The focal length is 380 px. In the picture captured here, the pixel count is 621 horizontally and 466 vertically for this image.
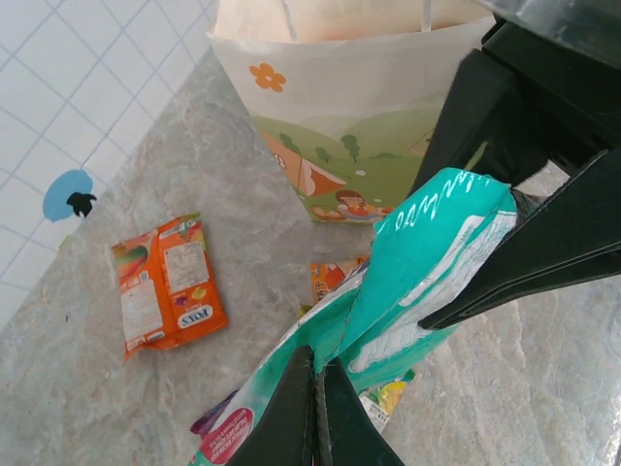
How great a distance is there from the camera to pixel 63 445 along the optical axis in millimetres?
452

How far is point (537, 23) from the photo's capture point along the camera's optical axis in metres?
0.105

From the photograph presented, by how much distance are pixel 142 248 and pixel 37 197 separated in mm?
196

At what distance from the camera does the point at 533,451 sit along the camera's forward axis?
1.065 feet

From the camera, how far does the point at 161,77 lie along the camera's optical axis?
649mm

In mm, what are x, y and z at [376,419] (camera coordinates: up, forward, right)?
(-169, 345, 62)

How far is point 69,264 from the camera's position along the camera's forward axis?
0.567 m

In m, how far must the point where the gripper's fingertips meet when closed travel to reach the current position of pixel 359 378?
0.030

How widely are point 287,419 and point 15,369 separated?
62.8 centimetres

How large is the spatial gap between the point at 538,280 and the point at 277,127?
0.232 meters

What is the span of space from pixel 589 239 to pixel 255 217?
0.433 meters

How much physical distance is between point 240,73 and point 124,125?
0.452 m

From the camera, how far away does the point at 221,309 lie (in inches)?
17.87

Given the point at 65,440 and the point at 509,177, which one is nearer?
the point at 509,177

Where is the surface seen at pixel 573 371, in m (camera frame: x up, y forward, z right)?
(-0.123, 0.339, 0.238)

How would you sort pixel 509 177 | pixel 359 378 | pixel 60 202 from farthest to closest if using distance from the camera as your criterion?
pixel 60 202, pixel 509 177, pixel 359 378

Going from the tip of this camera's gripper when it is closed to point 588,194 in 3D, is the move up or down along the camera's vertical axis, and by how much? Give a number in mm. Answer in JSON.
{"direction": "up", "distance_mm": 43}

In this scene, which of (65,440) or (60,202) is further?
(60,202)

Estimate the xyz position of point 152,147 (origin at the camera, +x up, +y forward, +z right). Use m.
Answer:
(0.143, 0.616, -0.255)

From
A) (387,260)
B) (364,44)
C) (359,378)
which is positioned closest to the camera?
(387,260)

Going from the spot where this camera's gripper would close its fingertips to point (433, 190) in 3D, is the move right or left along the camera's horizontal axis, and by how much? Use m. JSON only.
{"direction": "right", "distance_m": 0.027}

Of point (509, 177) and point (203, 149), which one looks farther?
point (203, 149)

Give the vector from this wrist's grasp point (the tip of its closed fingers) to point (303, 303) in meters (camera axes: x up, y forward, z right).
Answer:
(-0.046, 0.342, -0.008)

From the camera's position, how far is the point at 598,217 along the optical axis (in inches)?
3.59

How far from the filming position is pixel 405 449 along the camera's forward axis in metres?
0.352

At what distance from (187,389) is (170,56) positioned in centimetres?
53.8

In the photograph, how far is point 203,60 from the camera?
2.194 ft
